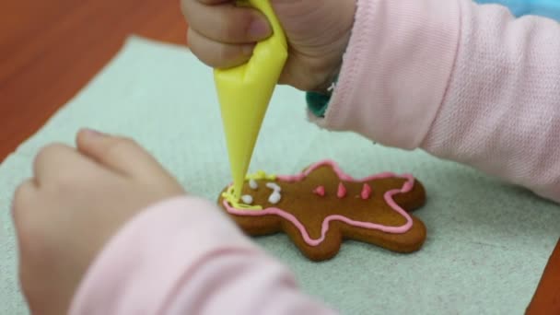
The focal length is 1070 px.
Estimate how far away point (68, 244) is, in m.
0.383
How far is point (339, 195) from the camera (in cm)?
52.8
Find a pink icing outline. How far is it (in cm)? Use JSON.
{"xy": [336, 216], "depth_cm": 51.5}
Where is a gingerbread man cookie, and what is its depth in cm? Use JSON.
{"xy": [331, 208], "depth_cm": 52.1}
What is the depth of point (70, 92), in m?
0.638
